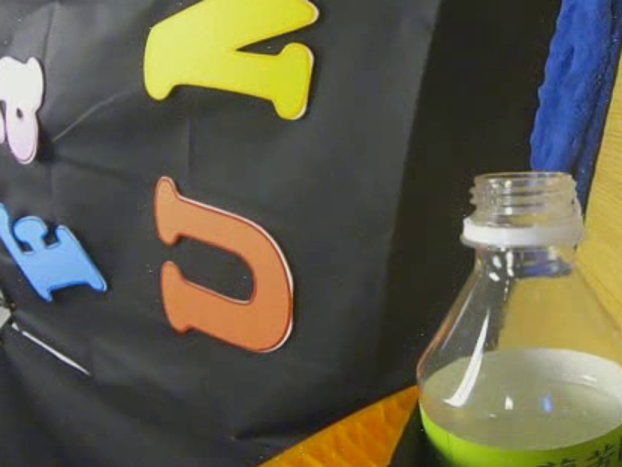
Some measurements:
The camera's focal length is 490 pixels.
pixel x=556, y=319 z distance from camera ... 9.6cm
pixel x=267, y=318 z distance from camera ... 78.0cm
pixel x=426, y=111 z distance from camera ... 57.1cm
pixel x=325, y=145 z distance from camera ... 63.2cm
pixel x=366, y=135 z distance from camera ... 60.6cm
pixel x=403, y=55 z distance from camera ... 55.7cm
